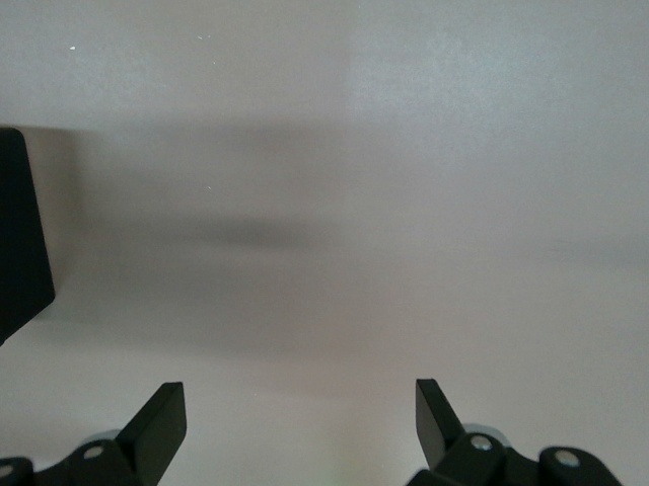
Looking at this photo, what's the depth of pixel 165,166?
44.9 centimetres

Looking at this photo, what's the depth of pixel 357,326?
49.4 centimetres

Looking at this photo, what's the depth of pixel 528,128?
40.0 centimetres

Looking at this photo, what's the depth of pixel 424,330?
48.8 centimetres

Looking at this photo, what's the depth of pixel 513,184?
42.0 centimetres

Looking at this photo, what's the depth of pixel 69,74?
42.4 centimetres

